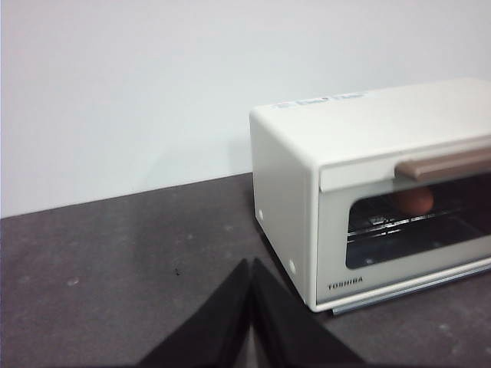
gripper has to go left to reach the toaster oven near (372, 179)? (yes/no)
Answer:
No.
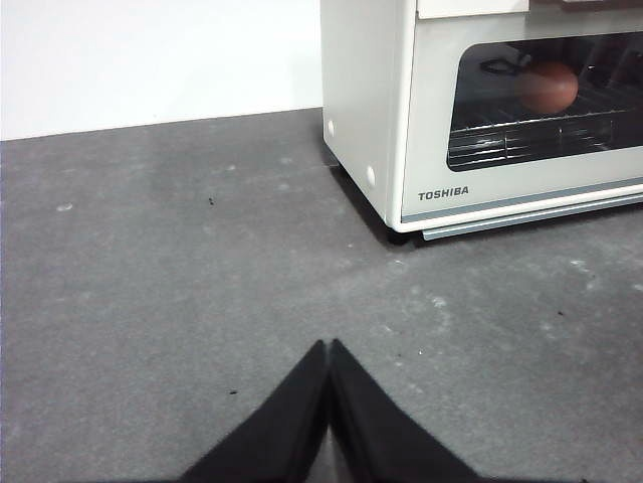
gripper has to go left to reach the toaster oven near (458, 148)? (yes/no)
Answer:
No.
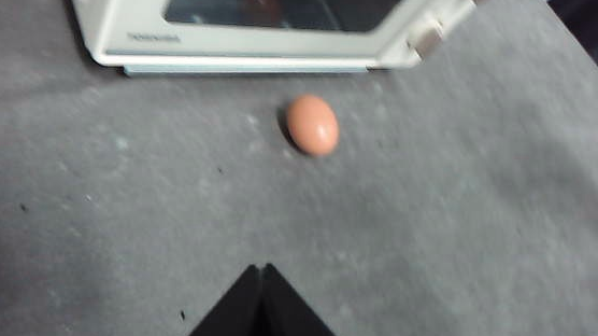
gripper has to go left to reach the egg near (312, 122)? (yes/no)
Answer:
No.
